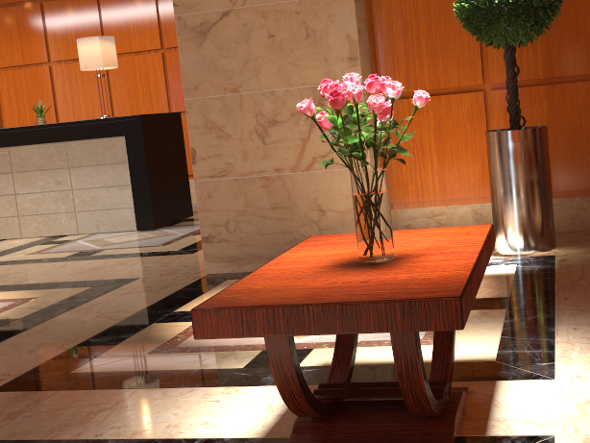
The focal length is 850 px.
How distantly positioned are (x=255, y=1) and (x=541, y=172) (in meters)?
2.32

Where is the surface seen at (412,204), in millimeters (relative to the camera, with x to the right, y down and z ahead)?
(866, -127, 6209)

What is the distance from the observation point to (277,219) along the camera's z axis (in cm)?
617

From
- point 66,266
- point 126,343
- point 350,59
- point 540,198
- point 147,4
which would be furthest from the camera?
point 147,4

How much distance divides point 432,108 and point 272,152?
1193 millimetres

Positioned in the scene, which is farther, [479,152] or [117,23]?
[117,23]

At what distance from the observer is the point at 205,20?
20.0 feet

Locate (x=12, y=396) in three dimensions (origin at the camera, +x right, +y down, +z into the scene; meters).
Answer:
(-1.14, 0.71, 3.57)

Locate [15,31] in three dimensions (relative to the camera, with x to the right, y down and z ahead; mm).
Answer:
(-3593, -2465, 11324)

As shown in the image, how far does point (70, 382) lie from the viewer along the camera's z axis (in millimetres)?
3661

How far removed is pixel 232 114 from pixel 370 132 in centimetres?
367

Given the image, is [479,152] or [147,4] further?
[147,4]

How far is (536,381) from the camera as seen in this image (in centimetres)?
296

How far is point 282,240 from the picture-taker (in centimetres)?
619

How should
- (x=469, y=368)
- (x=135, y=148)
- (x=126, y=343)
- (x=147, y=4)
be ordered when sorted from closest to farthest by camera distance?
(x=469, y=368), (x=126, y=343), (x=135, y=148), (x=147, y=4)

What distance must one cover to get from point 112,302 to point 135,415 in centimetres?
218

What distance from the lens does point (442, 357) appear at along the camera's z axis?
2.93 meters

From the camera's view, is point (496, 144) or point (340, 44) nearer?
point (496, 144)

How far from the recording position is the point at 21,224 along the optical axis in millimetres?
9091

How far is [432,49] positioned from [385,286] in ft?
13.1

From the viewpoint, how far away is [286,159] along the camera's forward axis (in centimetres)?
609

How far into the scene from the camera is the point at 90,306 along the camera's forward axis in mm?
5213

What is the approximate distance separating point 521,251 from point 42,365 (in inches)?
114
